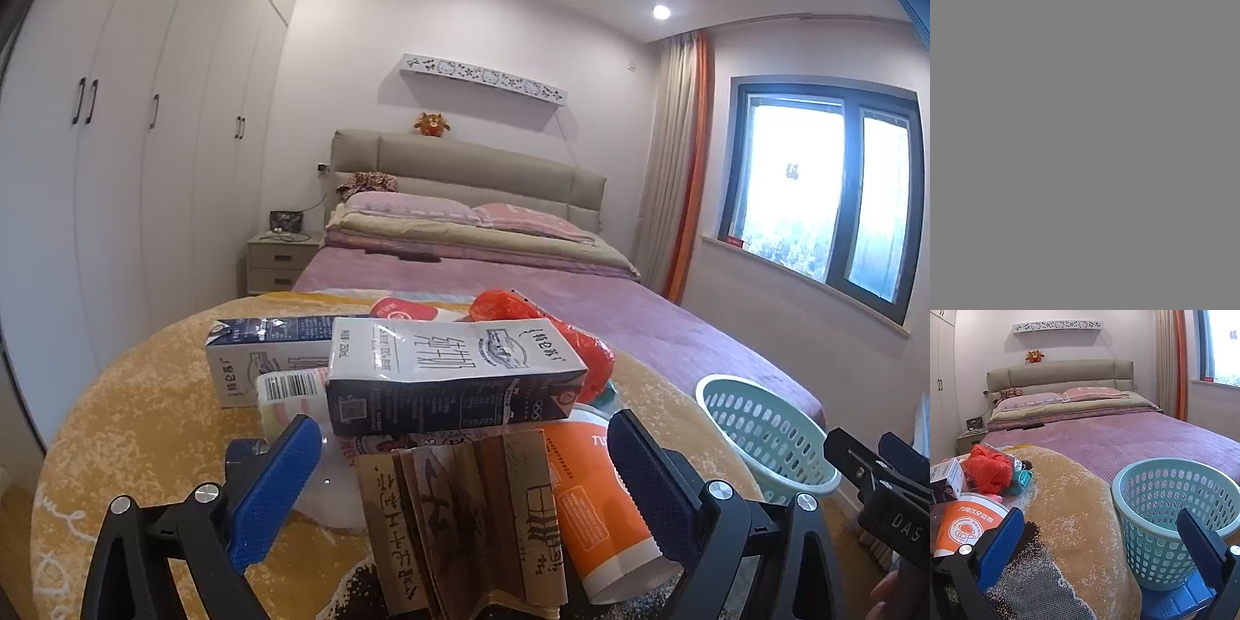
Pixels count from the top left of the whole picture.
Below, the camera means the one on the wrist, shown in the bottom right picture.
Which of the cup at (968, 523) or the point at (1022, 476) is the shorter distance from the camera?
The cup at (968, 523) is nearer the lens.
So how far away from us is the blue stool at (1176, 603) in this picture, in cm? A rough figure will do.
The blue stool at (1176, 603) sits about 32cm away.
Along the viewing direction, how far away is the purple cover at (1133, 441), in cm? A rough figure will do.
The camera is 105cm from the purple cover at (1133, 441).
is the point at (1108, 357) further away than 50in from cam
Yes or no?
Yes.
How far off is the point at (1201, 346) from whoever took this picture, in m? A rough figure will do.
It's 1.64m away.
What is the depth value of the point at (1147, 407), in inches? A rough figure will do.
74in or so.
